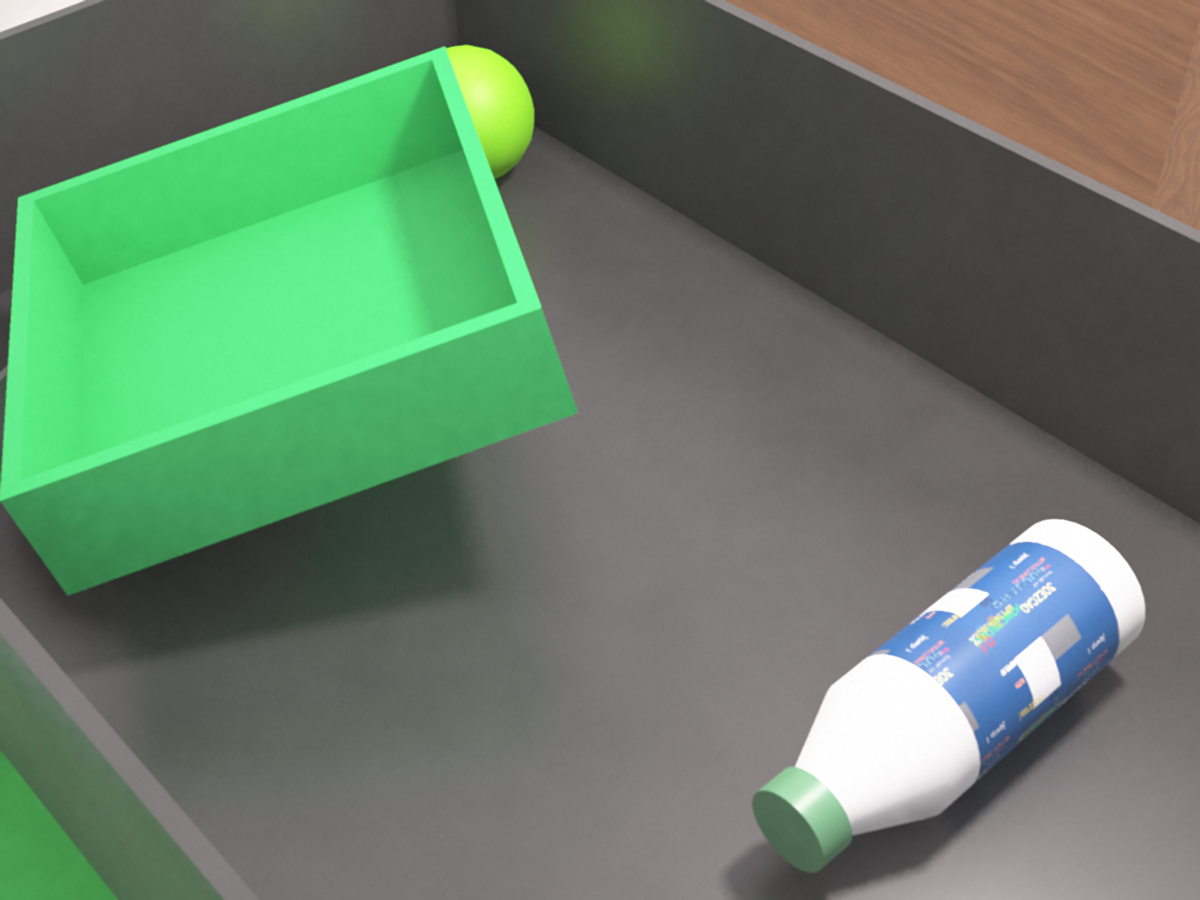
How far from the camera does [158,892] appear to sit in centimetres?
45.6

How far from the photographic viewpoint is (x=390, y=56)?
0.84 meters

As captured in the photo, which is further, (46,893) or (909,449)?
(909,449)

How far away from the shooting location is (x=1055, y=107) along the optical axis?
1.74 meters

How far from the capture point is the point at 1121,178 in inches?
67.18

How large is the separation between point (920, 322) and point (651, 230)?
0.488 feet

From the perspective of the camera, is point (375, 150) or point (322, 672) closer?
point (322, 672)

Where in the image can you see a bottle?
(954,692)

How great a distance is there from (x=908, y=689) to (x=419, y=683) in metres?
0.18

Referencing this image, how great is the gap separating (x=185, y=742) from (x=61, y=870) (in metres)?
0.06

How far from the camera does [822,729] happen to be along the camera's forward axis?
1.696 feet

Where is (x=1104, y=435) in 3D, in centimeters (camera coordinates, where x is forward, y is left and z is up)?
(65.1, -20.0, 0.6)

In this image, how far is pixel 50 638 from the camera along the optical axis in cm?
60.2

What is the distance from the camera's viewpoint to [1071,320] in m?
0.64

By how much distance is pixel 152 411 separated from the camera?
24.44 inches

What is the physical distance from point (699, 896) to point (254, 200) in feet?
1.15

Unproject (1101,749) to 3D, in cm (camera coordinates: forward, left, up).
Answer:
(55.8, -17.1, -10.2)

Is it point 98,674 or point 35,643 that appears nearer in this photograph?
point 35,643
